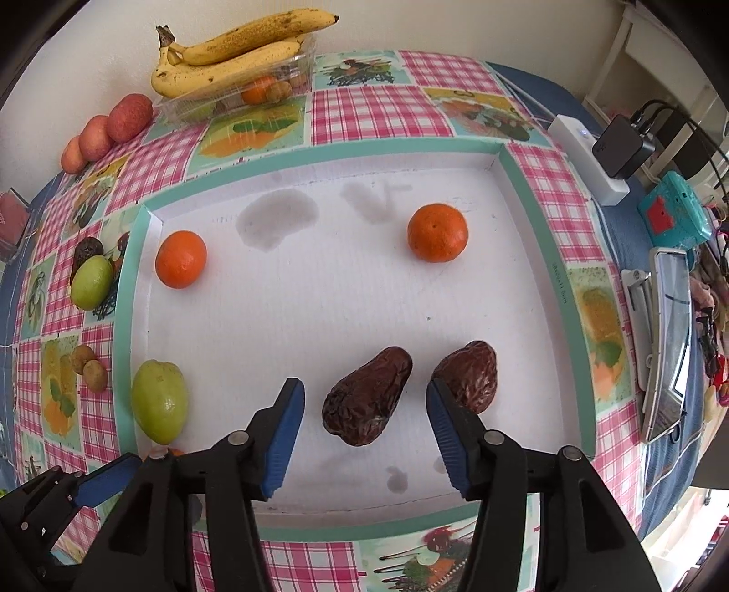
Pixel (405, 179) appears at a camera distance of 18.7 cm.
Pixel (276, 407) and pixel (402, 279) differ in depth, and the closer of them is pixel (276, 407).
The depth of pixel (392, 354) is 13.9 cm.
